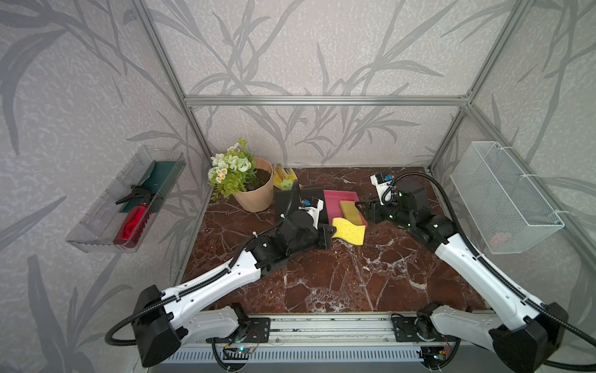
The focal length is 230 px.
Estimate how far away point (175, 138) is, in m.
0.941
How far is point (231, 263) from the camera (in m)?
0.487
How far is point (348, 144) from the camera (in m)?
1.163
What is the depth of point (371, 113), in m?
1.034
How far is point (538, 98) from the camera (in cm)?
69.6
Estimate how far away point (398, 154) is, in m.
1.223
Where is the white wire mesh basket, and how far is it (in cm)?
(516, 220), 61.9 cm
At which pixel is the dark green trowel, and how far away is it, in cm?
(161, 173), 76.0 cm
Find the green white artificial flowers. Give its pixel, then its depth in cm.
(230, 170), 81.3 cm
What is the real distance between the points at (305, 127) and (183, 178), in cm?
59.1
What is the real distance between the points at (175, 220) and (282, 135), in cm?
60.0
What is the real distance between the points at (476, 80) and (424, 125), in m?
0.253
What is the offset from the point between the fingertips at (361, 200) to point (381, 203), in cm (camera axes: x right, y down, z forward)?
3.5, 0.1, -9.9
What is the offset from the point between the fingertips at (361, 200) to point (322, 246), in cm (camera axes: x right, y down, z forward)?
-13.2, 11.6, -12.4
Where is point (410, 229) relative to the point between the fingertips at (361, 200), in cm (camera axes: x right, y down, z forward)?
7.7, 5.6, -20.0
